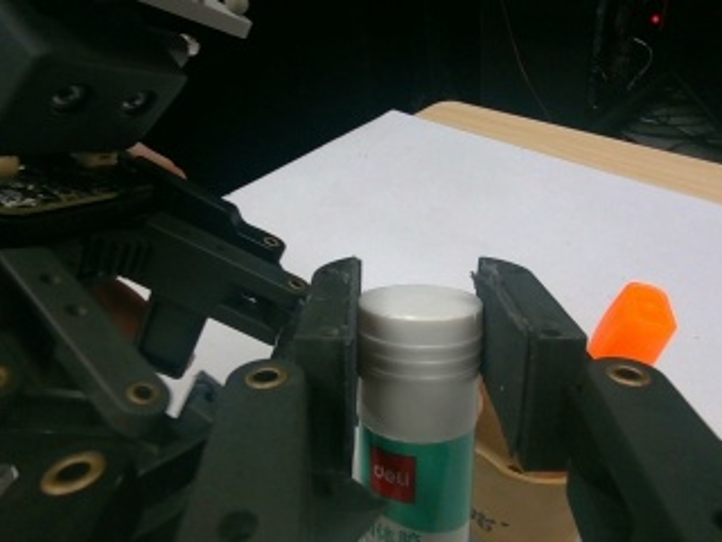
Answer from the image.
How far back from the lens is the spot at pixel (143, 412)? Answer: Approximately 80 millimetres
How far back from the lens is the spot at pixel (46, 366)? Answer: Approximately 87 millimetres
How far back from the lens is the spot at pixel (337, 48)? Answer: Approximately 1346 millimetres
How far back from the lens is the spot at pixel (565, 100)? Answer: Approximately 1447 millimetres
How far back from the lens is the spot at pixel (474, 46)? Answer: Approximately 1466 millimetres
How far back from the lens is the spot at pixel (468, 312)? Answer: Approximately 89 millimetres
